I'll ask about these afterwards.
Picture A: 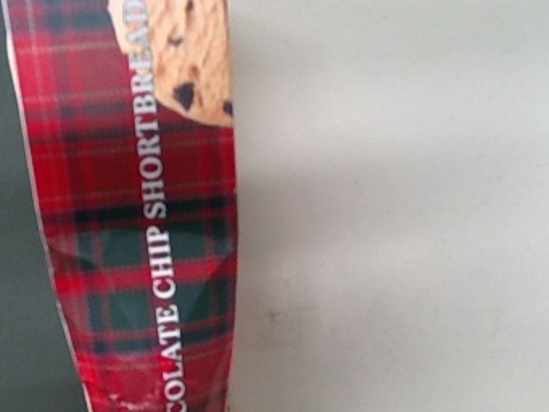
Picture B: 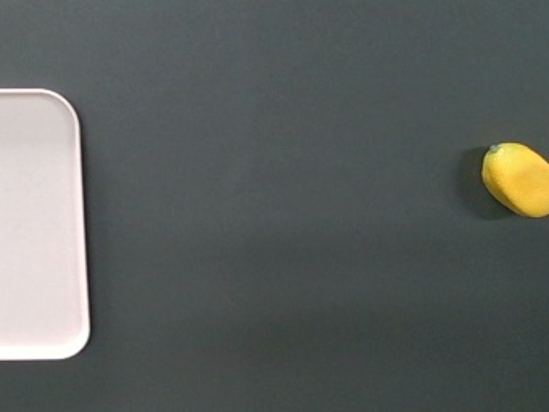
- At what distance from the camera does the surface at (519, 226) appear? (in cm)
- About 63.4 cm.
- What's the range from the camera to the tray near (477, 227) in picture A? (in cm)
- About 19.7 cm.
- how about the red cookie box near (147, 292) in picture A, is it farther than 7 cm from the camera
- Yes.
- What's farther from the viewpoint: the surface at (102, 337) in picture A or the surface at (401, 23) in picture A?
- The surface at (401, 23) in picture A.
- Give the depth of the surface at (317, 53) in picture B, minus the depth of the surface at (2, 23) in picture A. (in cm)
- 39.6 cm.
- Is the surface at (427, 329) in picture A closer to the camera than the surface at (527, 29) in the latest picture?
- Yes.
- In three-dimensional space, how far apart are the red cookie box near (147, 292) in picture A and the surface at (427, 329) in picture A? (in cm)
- About 11.2 cm.
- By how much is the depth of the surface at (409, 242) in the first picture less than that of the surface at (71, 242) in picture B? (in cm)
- 37.0 cm.
